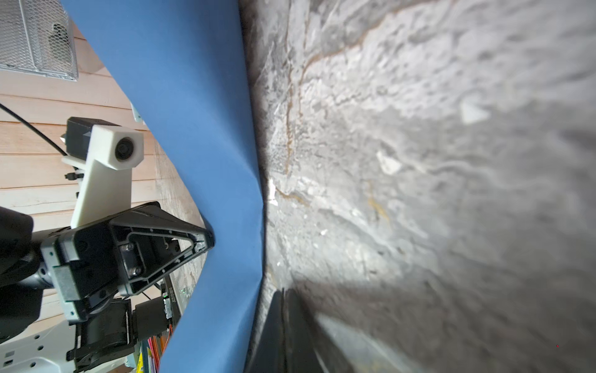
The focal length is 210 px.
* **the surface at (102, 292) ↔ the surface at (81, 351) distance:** 26.1 centimetres.
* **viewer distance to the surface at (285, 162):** 9.4 centimetres.
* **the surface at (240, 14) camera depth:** 11.5 centimetres.
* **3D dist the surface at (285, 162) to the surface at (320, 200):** 2.5 centimetres.
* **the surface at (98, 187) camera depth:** 17.1 centimetres.
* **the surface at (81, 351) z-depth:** 31.1 centimetres.
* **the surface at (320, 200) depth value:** 7.9 centimetres.
